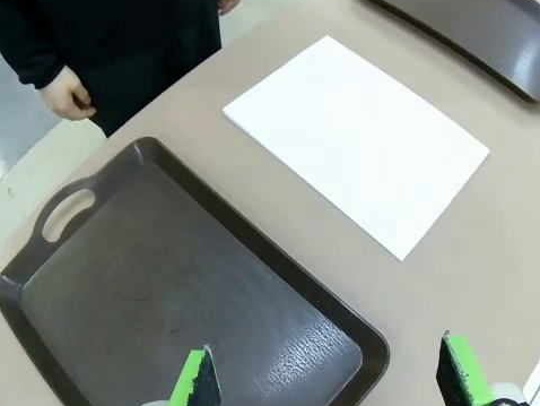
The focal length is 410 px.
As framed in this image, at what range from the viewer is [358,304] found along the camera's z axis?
41.8cm

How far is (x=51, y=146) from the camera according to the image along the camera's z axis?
1.609 m

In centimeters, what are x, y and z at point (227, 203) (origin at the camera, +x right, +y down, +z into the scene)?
(-4.6, 0.0, 44.2)

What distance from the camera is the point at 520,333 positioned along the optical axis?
39.3 cm

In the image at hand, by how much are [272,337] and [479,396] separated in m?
0.330

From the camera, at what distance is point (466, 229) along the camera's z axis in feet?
1.481

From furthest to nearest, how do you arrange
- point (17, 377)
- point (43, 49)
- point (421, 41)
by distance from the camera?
point (421, 41)
point (43, 49)
point (17, 377)

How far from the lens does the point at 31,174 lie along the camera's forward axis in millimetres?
1557

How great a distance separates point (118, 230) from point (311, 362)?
26.9 cm

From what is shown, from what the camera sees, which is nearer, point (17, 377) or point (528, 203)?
point (17, 377)

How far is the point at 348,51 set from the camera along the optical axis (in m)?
0.579

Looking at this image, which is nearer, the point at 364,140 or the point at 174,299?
the point at 174,299

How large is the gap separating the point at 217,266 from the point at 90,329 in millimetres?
163

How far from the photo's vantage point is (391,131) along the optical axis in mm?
513

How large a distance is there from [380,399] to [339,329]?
0.284 feet

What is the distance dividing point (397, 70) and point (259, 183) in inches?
10.79

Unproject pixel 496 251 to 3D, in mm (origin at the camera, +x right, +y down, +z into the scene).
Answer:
(274, 55, 437)

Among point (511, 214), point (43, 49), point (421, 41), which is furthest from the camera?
point (421, 41)

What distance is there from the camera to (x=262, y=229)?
0.460 meters

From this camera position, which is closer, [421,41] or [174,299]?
[174,299]

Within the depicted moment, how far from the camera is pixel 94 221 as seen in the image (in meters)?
0.470

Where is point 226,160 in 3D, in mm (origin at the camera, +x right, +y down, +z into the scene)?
(-54, -53, 500)

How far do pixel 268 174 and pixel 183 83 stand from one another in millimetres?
198
